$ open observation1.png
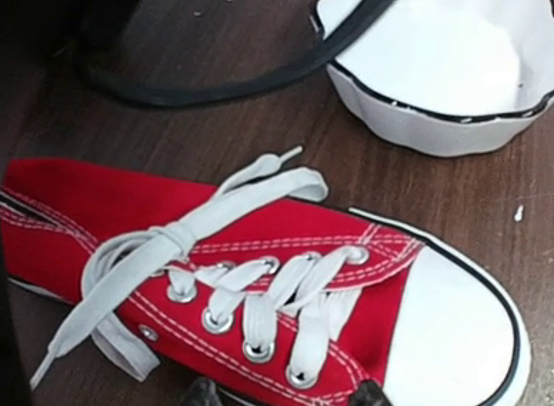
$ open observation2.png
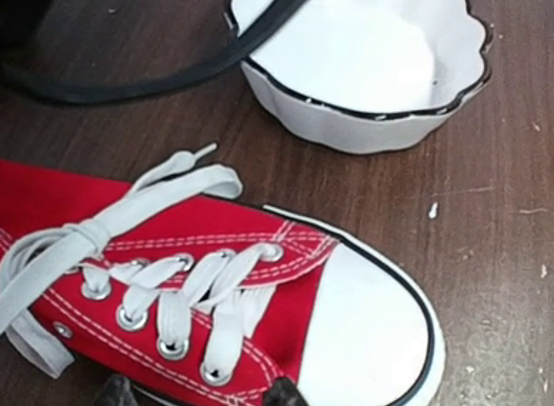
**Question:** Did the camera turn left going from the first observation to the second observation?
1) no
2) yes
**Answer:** 1

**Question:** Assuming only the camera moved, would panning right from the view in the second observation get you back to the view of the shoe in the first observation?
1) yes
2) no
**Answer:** 2

